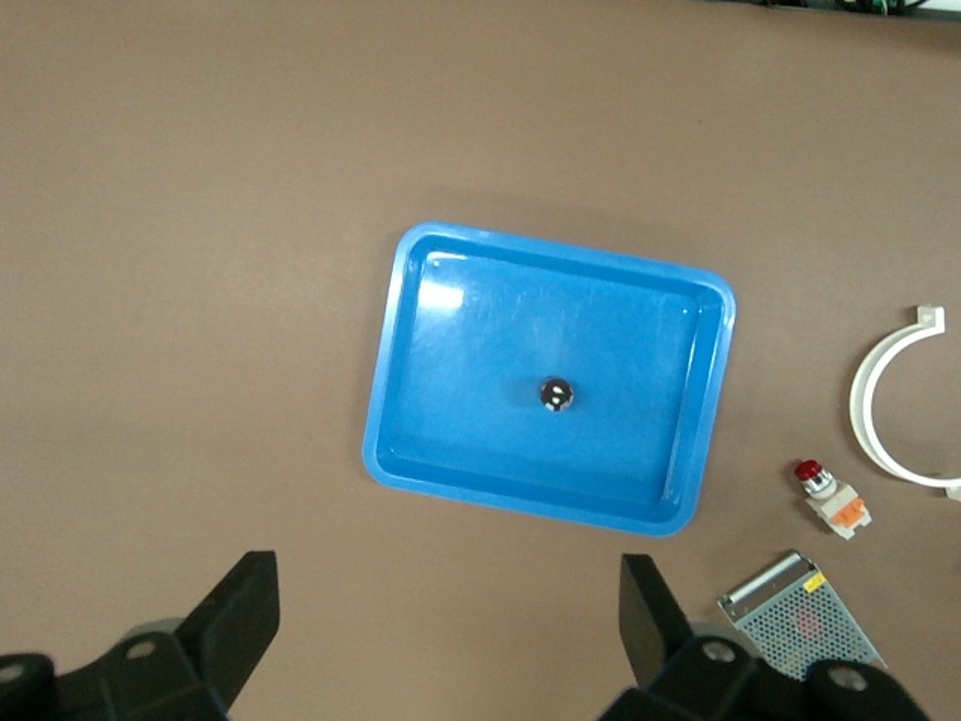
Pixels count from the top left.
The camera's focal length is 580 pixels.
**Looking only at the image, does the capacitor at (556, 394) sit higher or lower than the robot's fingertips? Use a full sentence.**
In the image, the capacitor at (556, 394) appears higher than the robot's fingertips.

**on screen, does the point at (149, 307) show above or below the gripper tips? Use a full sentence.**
The point at (149, 307) appears above the gripper tips in the picture.

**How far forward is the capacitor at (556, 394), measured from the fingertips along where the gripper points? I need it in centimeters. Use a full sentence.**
For the fingertips to be even with the capacitor at (556, 394), the arm must advance 38.2 cm.

